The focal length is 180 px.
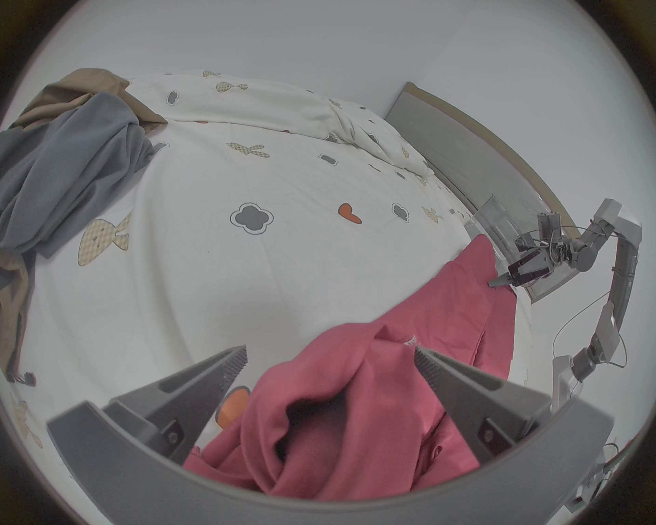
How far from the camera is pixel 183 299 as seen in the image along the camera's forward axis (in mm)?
114

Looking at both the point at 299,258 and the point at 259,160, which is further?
the point at 259,160

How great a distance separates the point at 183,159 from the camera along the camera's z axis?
0.189m

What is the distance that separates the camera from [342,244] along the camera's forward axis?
0.218 meters

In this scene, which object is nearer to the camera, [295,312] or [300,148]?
[295,312]

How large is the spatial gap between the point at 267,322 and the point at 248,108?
48.6cm

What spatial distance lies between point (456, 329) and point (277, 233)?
24.9 cm

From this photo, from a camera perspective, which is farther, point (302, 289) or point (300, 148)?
point (300, 148)

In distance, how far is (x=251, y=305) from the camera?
13.7 centimetres

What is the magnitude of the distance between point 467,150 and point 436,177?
245mm

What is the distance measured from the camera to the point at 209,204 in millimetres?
172

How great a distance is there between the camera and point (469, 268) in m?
0.273

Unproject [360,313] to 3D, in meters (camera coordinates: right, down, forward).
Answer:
(0.033, 0.051, 0.173)

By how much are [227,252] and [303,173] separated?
19.9cm

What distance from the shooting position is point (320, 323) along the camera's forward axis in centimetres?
15.2

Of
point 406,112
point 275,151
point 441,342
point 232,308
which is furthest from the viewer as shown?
point 406,112

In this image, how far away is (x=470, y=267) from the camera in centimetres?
27.4

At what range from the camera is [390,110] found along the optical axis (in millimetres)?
990

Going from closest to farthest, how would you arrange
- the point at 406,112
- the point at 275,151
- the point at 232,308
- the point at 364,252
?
the point at 232,308 < the point at 364,252 < the point at 275,151 < the point at 406,112

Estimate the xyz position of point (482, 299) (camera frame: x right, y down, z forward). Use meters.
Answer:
(0.257, 0.060, 0.234)

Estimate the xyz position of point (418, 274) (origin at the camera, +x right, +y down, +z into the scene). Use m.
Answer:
(0.137, 0.016, 0.249)

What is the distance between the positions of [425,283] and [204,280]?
0.901 ft

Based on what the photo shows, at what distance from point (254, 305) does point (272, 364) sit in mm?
49
